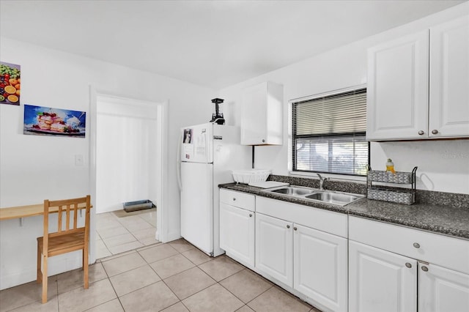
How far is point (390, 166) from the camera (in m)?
1.968
